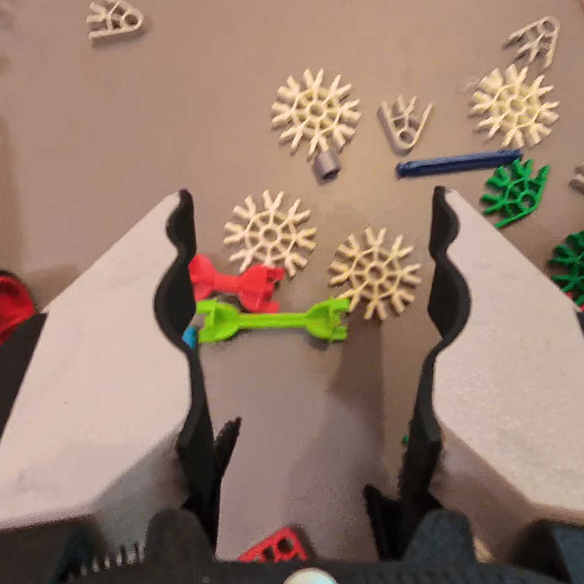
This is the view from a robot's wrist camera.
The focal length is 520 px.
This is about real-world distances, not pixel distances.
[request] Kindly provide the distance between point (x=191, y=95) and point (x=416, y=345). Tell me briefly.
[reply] Close to 14.6 cm.
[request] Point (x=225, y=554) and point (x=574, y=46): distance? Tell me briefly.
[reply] Straight line: 26.7 cm.
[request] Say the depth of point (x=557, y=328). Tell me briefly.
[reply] Somewhere near 8.6 cm.
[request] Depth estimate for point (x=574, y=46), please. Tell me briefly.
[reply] Point (x=574, y=46) sits about 22.6 cm away.
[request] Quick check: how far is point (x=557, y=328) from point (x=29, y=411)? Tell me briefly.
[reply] That's roughly 8.2 cm.
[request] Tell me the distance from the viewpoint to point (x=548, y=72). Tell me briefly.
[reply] The camera is 22.5 cm from point (x=548, y=72).
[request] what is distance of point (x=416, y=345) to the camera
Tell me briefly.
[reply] Its depth is about 21.7 cm.
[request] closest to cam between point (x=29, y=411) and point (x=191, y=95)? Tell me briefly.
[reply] Closer: point (x=29, y=411)
